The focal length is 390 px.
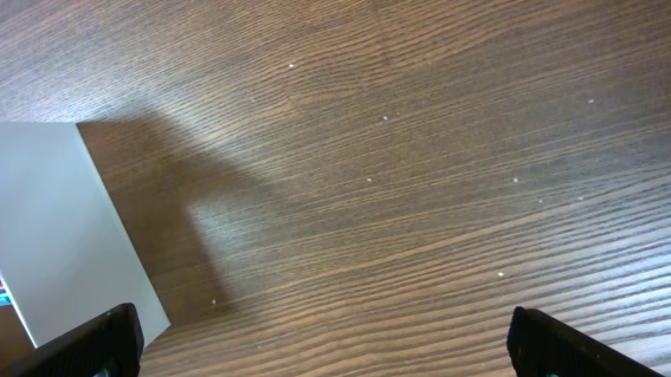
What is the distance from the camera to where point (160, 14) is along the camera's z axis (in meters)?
0.281

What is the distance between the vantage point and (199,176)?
29.7 cm

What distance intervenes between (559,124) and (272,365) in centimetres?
27.9

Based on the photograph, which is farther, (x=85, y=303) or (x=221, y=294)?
(x=221, y=294)

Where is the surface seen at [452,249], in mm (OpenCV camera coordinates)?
(84, 44, 275)

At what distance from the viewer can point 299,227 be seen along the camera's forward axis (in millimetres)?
290

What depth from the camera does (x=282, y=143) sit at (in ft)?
0.925

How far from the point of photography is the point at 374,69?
10.36 inches

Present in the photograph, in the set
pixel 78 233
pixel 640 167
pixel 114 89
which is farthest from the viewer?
pixel 114 89

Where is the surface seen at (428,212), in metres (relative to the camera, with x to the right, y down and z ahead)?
(0.066, 0.017, 0.273)

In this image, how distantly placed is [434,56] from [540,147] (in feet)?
0.305

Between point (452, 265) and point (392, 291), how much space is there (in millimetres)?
48

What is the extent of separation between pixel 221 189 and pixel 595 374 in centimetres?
26.6

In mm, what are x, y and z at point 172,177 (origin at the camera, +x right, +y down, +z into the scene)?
(-128, -8, 300)

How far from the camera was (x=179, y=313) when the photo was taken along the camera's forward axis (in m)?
0.319

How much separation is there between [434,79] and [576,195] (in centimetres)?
12.3

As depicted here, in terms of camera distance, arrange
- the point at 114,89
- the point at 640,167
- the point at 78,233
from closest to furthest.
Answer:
the point at 640,167 → the point at 78,233 → the point at 114,89

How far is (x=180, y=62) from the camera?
0.933ft

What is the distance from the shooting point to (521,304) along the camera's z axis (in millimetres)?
273

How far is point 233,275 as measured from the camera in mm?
305

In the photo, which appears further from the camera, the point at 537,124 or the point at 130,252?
the point at 130,252

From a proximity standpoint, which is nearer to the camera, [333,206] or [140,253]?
[333,206]

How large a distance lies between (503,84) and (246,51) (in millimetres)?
179
